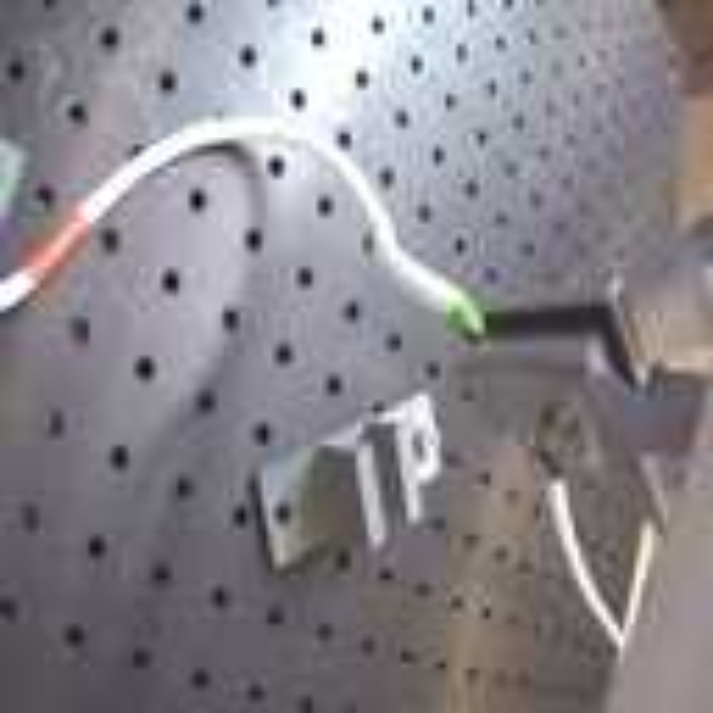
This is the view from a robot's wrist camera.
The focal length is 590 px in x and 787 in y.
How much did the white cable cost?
Can't tell from the photo.
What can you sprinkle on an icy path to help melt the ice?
Salt.
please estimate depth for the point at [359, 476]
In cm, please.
The depth is 21 cm.
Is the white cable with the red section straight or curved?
Curved.
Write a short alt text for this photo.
A gripper holds the green-tipped end of a white cable above a metal board full of holes.
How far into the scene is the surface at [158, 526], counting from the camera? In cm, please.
It's roughly 20 cm from the lens.
